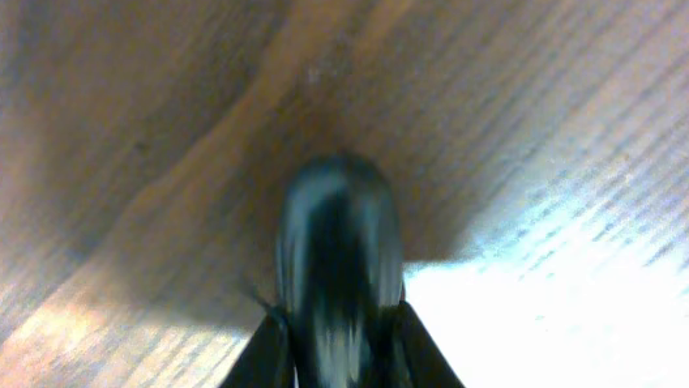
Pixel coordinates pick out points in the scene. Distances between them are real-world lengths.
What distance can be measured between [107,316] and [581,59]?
0.116 metres

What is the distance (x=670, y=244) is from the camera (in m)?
0.091

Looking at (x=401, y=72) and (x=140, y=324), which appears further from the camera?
(x=140, y=324)

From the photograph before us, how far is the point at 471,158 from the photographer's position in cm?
8.5

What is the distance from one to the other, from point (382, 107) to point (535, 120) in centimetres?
3.0

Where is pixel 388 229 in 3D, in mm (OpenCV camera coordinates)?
(9, 7, 85)

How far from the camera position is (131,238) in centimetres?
9.2

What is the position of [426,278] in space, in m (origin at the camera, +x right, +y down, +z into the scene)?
(0.018, 0.019, 0.094)

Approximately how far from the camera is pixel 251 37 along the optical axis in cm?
7.7

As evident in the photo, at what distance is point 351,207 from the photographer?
0.080m

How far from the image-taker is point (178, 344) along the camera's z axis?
102 mm

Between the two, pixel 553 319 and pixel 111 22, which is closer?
pixel 111 22

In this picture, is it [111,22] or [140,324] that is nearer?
[111,22]

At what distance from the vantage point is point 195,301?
9.7 centimetres

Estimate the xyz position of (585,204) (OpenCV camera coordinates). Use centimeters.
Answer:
(4.9, 0.2, 8.8)

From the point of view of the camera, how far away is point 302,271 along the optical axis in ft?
0.263

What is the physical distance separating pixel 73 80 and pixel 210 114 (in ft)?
0.091

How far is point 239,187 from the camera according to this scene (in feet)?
0.288

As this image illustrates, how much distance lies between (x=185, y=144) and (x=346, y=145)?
0.107 feet

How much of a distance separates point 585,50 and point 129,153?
0.091 m

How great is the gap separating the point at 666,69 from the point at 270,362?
88 millimetres
